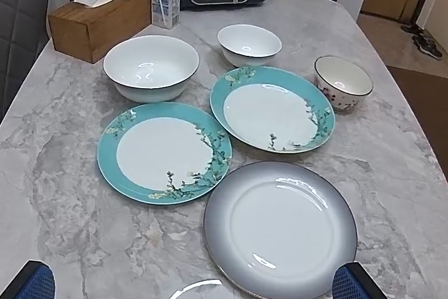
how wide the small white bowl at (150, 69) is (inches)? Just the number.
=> 6.1
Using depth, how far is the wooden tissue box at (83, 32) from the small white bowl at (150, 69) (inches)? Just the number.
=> 5.8
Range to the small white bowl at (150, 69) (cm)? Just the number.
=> 60.2
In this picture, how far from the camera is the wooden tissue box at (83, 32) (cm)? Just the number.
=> 57.4
